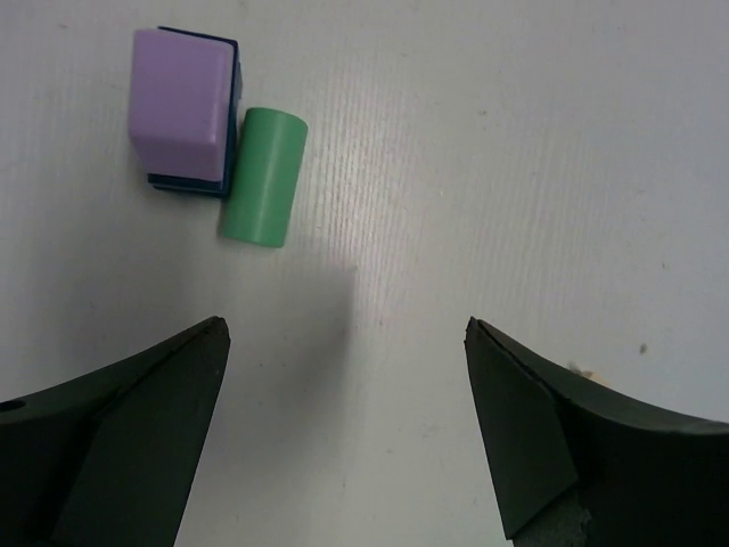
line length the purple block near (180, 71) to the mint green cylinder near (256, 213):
2.6 in
